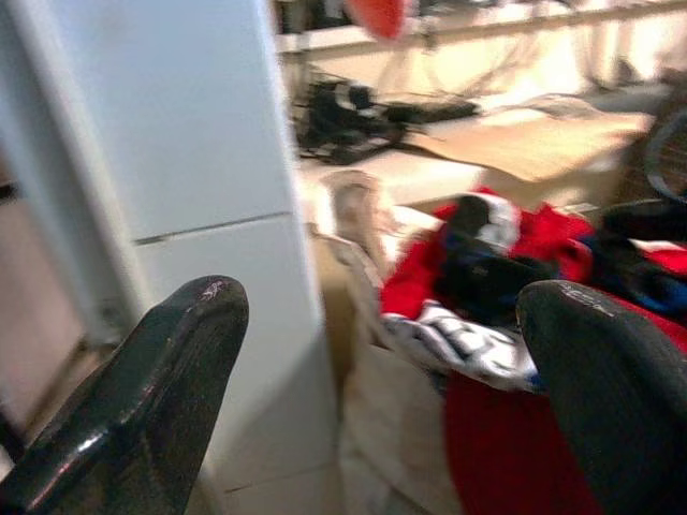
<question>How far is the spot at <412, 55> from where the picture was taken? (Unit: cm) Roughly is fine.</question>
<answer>102 centimetres</answer>
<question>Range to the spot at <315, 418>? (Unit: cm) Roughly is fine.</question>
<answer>45 centimetres</answer>
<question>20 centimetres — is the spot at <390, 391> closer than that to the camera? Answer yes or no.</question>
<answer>No</answer>
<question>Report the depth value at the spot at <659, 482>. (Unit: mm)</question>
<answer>62 millimetres</answer>
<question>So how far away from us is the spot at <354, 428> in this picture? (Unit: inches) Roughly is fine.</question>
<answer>16 inches</answer>
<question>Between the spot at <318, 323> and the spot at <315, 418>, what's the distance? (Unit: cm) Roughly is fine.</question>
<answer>12 centimetres</answer>
